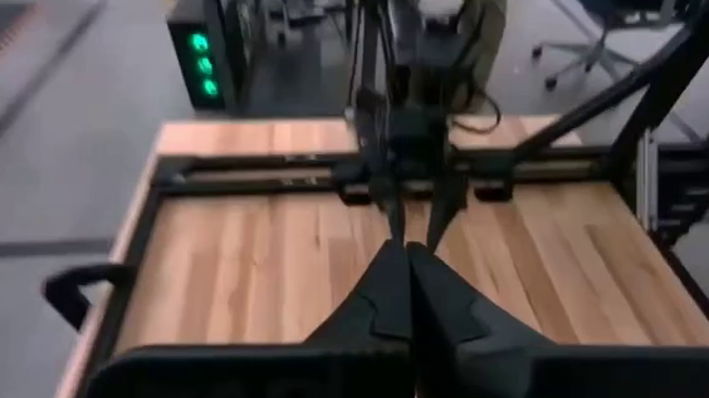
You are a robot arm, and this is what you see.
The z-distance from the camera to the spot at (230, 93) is 1.881m.
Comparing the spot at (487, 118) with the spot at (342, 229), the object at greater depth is the spot at (487, 118).
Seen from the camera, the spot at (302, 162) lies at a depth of 0.649m.
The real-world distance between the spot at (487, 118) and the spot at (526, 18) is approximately 2.687m.
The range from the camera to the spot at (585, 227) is 0.599m.
